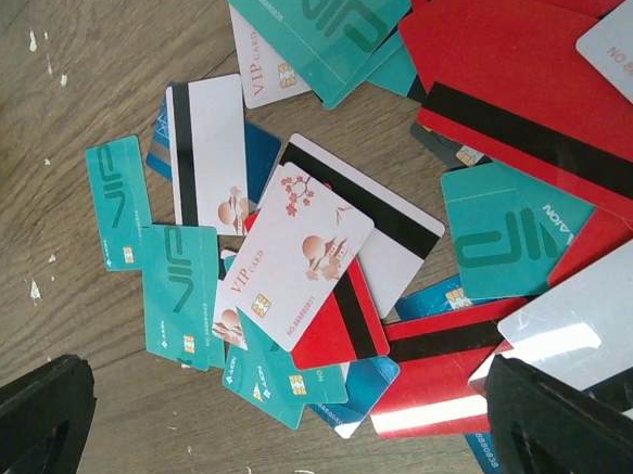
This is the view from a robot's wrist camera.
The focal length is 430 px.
Of the blue card seen at (x=370, y=375) and the teal plastic credit card seen at (x=508, y=255), how many sit further left in the photo than the teal plastic credit card seen at (x=508, y=255): one or none?
One.
As the camera sees it, on which side, right or left, is the blue card seen at (x=370, y=375) free to be touched without a sideways swipe also catching the teal plastic credit card seen at (x=508, y=255)?
Left.
Rotate this image 180 degrees: would the blue card seen at (x=370, y=375) then appear higher than the teal plastic credit card seen at (x=508, y=255)?
Yes.
